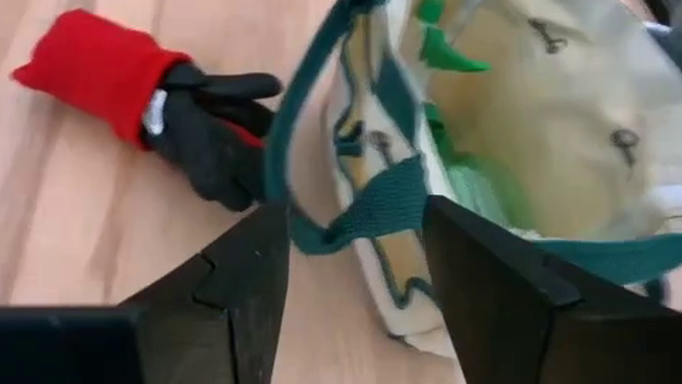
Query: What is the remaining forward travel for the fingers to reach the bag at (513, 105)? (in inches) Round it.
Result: 6 in
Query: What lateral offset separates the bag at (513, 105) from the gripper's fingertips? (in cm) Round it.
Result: 11 cm right
